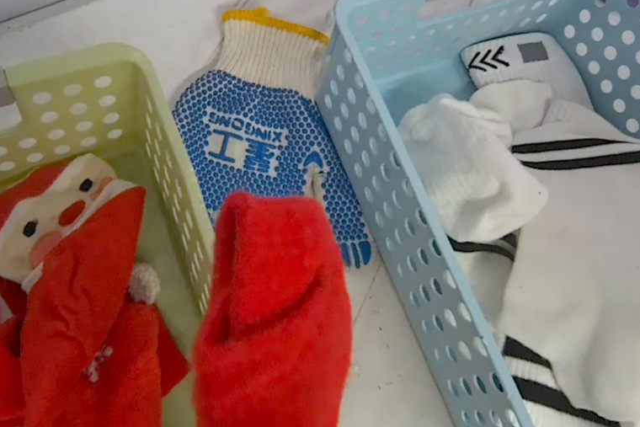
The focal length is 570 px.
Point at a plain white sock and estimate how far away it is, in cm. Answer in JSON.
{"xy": [481, 188], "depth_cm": 29.2}
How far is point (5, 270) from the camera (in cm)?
28.2
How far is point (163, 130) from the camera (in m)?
0.265
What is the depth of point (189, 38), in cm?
38.1
